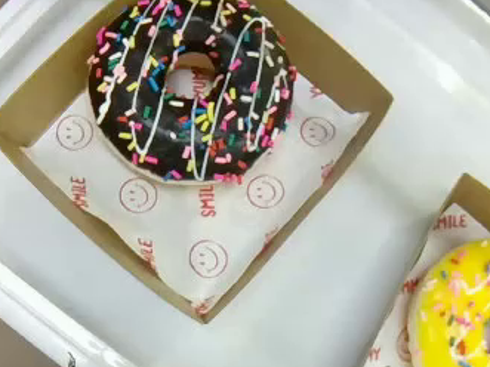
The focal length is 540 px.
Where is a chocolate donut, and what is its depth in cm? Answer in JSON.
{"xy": [209, 135], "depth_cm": 22.2}
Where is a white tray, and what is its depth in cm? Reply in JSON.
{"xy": [478, 108], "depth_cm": 28.4}
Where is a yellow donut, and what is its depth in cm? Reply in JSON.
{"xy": [489, 278], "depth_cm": 22.9}
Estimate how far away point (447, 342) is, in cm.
22.4
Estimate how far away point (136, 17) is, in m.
0.224
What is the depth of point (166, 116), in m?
0.220
